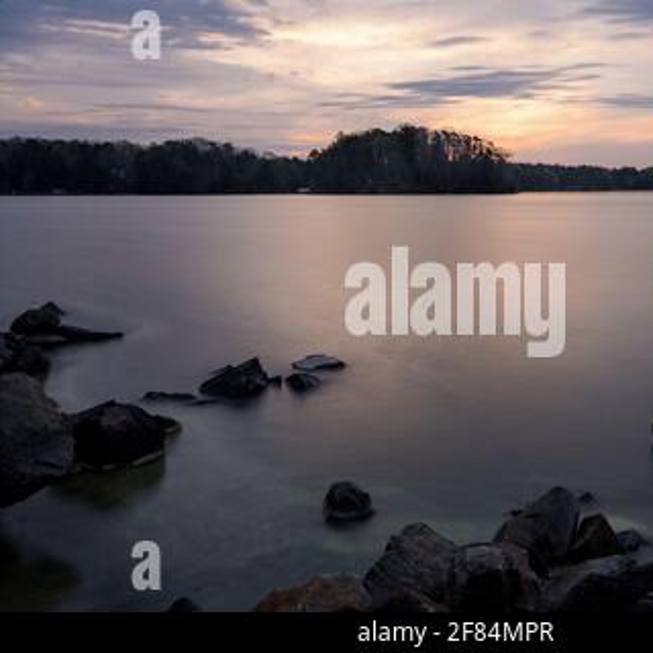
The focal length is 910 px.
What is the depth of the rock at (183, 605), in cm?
1034.0
